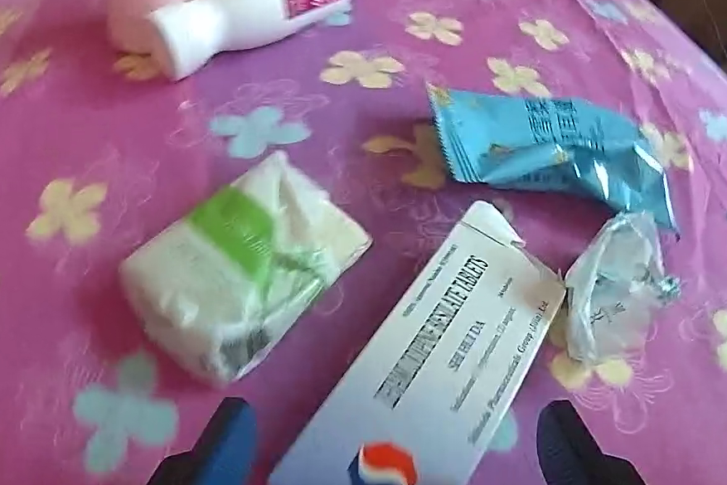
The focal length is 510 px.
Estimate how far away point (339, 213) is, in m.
0.185
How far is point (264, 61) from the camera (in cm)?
24.9
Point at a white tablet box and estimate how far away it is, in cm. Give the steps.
Position in the image: (404, 398)
Opposite edges: (368, 340), (495, 435)
Apparent size = √((495 − 368)² + (435 − 340)²) = 159 px
Actual size ≈ 4.5 cm
Depth = focal length × actual size / apparent size = 510 × 4.5 / 159 = 14.4 cm
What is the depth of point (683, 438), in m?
0.168
